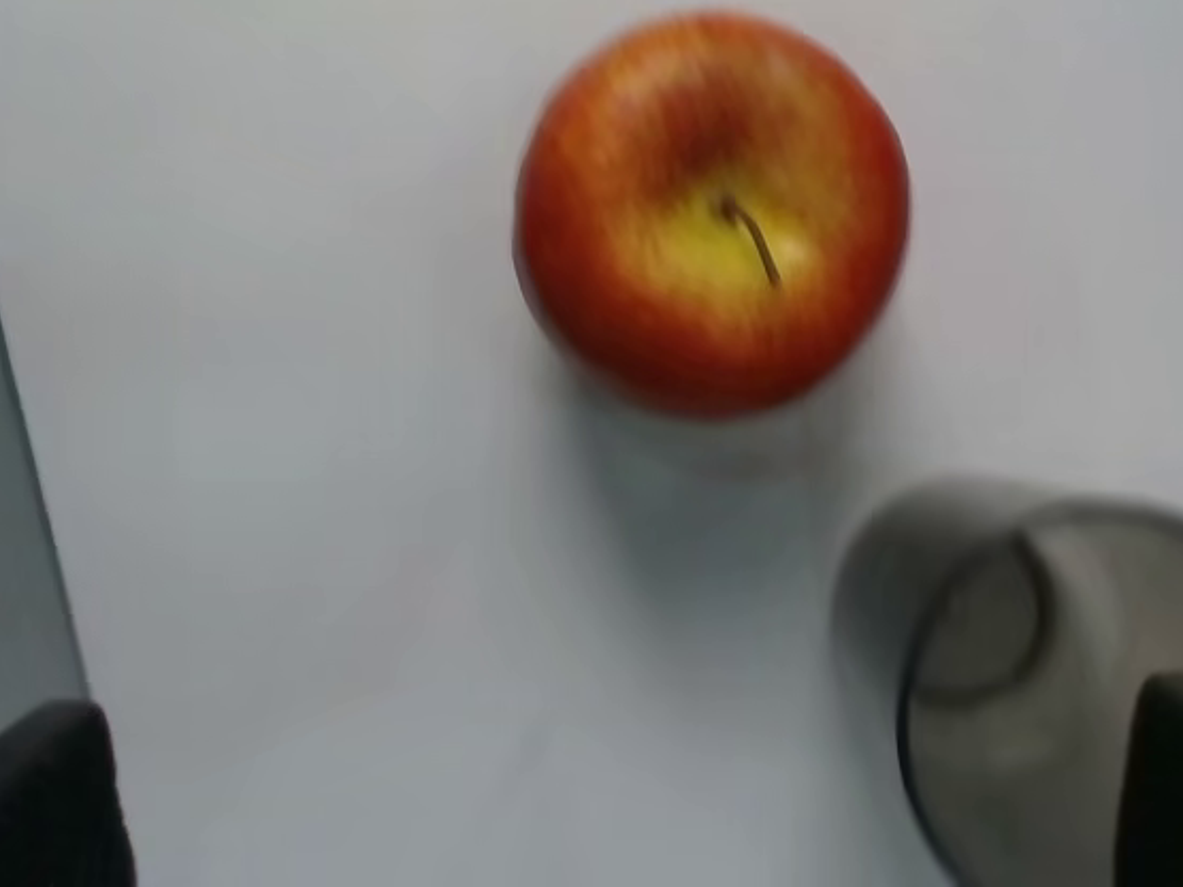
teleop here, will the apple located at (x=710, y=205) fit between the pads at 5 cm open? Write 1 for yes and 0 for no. 0
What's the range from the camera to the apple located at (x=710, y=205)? It's about 23.7 cm away.
